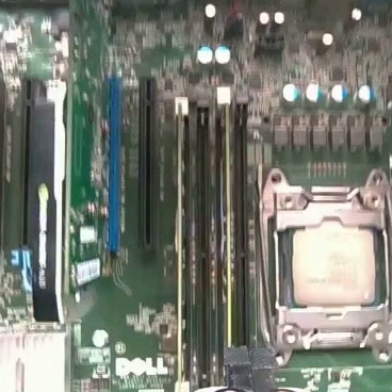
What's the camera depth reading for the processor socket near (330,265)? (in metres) About 0.214 meters
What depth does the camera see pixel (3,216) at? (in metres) About 0.226 meters
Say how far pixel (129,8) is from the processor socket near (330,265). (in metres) About 0.177 meters
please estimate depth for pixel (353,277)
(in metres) About 0.214 meters
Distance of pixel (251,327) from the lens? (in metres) About 0.218 meters
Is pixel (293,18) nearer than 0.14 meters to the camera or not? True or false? False
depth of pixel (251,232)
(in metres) About 0.224 meters
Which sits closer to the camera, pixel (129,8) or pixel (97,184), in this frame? Pixel (97,184)
